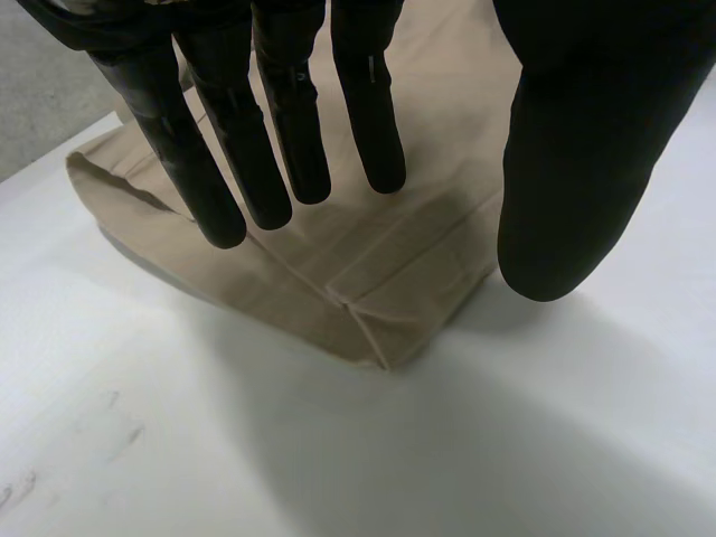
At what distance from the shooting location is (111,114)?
608 mm

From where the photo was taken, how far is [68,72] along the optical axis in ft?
1.869

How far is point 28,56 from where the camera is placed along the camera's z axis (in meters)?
0.541

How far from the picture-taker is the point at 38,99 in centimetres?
55.9

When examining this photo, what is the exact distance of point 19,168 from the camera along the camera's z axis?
1.861ft
